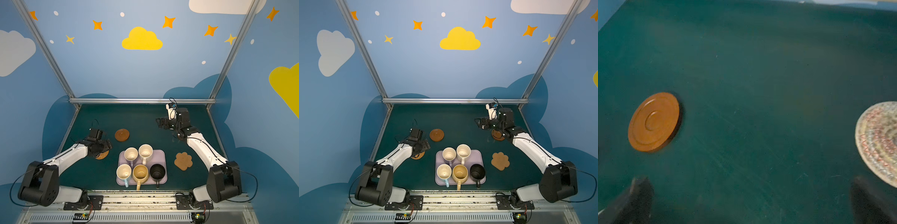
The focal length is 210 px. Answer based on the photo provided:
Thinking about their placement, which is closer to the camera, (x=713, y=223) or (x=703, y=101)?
(x=713, y=223)

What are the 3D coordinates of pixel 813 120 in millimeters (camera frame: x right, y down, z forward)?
(103, 10, 335)

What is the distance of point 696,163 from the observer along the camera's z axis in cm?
36.4

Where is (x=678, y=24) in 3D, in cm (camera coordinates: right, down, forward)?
(-18.5, -22.0, 52.8)

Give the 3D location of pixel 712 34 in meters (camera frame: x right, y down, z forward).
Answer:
(-0.083, -0.176, 0.476)

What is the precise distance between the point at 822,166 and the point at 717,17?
0.387 metres

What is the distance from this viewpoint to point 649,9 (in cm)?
60.1

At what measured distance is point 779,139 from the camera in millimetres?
339

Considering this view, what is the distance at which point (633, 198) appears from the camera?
8.4 cm

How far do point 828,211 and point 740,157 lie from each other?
0.437 feet

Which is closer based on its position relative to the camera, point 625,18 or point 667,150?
point 667,150

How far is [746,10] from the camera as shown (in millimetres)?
476

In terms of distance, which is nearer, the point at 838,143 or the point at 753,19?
the point at 838,143

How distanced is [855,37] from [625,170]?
0.471 metres

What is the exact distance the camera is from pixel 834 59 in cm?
36.2

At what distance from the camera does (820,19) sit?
40.3cm

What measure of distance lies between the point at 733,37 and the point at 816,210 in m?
0.336

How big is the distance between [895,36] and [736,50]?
0.959ft

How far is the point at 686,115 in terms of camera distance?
0.407 metres

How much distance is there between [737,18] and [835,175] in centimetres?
36.2

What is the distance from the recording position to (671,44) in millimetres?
503

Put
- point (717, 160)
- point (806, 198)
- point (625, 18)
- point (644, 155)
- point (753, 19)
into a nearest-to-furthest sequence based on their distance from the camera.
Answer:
point (806, 198), point (717, 160), point (644, 155), point (753, 19), point (625, 18)

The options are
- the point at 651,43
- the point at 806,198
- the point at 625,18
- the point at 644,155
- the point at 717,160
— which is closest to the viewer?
the point at 806,198
